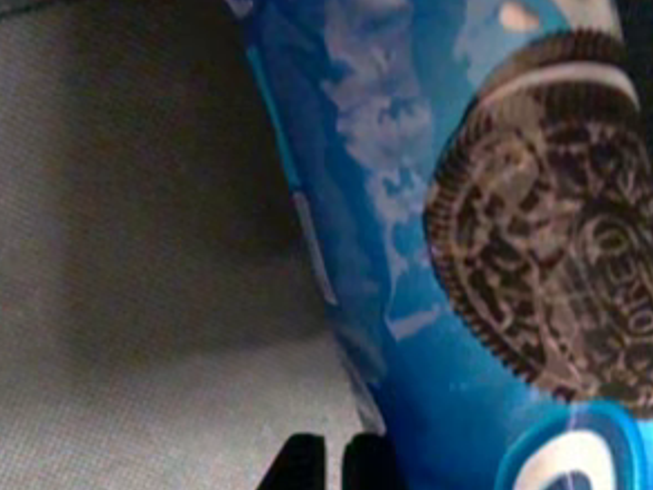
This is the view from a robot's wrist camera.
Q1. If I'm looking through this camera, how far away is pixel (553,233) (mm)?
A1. 71 mm

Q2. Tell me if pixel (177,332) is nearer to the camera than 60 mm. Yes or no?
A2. No

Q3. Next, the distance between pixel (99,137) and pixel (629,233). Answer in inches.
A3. 2.9 in

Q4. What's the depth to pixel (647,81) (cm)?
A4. 8.8 cm

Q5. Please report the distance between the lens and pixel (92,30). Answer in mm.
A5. 105 mm

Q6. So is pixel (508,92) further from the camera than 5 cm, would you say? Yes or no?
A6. Yes

